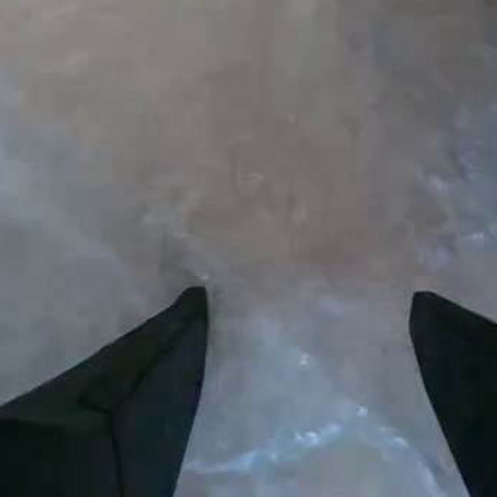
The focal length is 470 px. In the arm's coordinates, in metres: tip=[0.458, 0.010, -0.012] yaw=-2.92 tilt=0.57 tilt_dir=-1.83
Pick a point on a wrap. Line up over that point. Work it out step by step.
Wrap: at (304, 397)
Spot straight below the gripper: (319, 317)
Offset right in the image ≈ -0.003 m
Offset up in the image ≈ -0.018 m
Image right, in the arm's axes = (cos(yaw), sin(yaw)) = (cos(-2.92), sin(-2.92)) = (-0.976, -0.220)
Image up, in the arm's axes = (-sin(yaw), cos(yaw)) = (0.220, -0.976)
Move = offset right × image right + offset up × image up = -0.003 × (-0.976, -0.220) + (-0.018) × (0.220, -0.976) = (-0.001, 0.018) m
Goal = tip + move = (0.458, 0.010) + (-0.001, 0.018) = (0.457, 0.028) m
Distance to move = √((-0.001)² + 0.018²) = 0.018 m
Lined up to begin with (within 0.02 m)? 0.018 < 0.02, so yes
